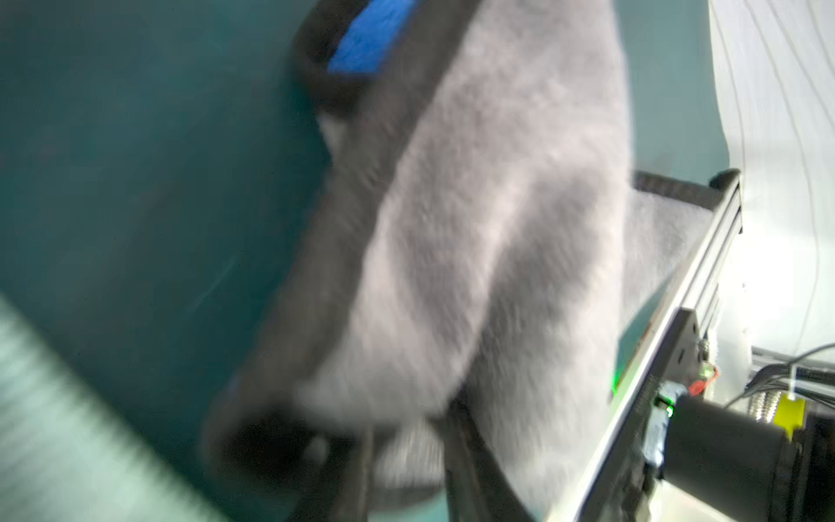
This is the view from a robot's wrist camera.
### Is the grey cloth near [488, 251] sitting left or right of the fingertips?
right

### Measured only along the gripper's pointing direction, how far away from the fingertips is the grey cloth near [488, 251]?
0.7 cm

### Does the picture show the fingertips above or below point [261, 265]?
below

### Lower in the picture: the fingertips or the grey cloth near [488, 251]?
the fingertips

